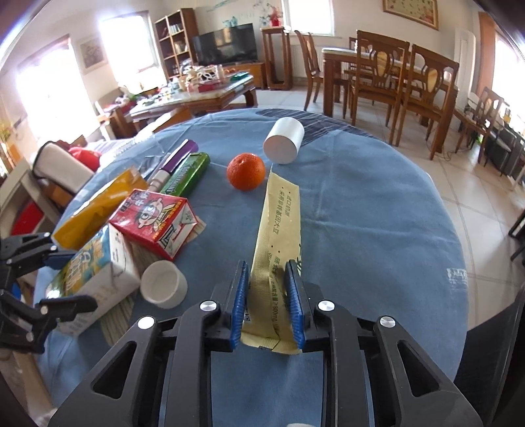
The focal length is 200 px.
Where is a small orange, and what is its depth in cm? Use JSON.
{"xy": [246, 171], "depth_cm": 17.5}
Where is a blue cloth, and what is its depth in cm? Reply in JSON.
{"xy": [381, 248], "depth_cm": 13.3}
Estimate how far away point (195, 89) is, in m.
1.668
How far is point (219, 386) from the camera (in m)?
0.087
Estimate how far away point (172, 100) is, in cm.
160.6
